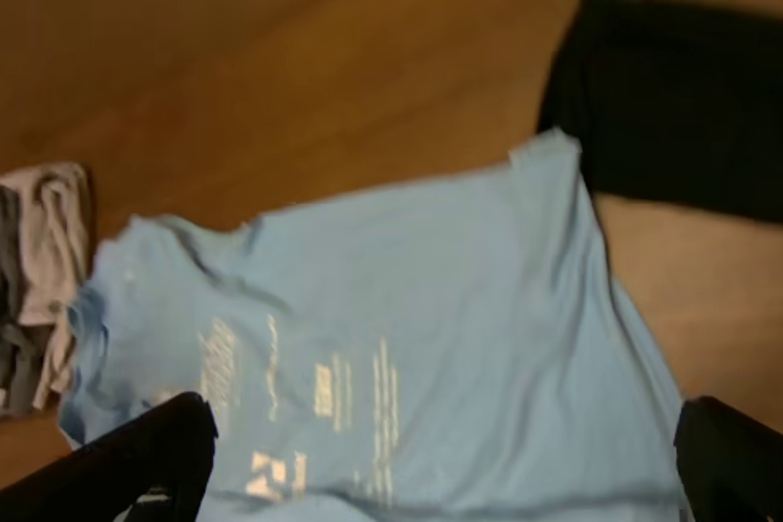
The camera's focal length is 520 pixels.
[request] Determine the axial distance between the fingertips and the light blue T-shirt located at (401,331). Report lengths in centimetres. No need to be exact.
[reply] 29 centimetres
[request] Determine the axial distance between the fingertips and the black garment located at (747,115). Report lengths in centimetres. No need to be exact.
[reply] 26 centimetres
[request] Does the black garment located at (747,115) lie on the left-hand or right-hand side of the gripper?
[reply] Right
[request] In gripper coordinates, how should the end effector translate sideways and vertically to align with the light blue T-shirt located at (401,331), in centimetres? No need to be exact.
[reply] Left 4 centimetres; down 18 centimetres
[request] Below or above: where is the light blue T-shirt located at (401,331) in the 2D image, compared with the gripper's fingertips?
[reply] Above
